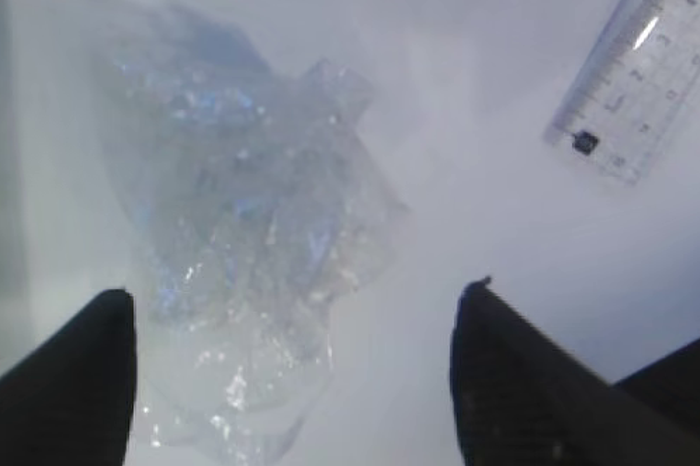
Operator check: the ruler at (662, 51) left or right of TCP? Right
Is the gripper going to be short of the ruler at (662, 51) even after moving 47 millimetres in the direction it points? Yes
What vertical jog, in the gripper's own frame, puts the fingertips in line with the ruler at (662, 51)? Up 35 millimetres
